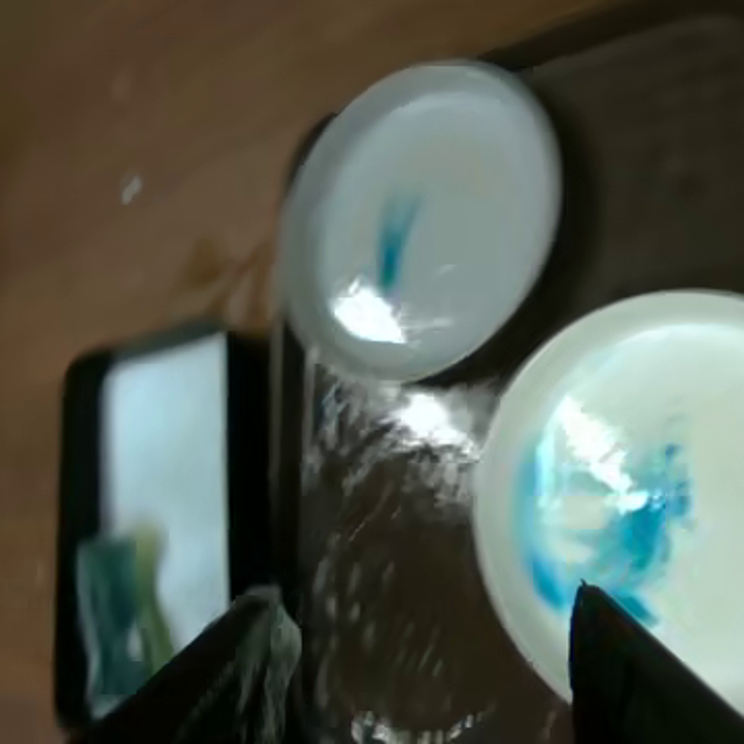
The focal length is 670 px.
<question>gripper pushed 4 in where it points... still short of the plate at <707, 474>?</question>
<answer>yes</answer>
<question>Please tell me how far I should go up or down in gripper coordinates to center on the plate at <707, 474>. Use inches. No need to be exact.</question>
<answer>4 in down</answer>
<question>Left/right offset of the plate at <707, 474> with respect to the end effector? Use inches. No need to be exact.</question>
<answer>5 in to the right</answer>
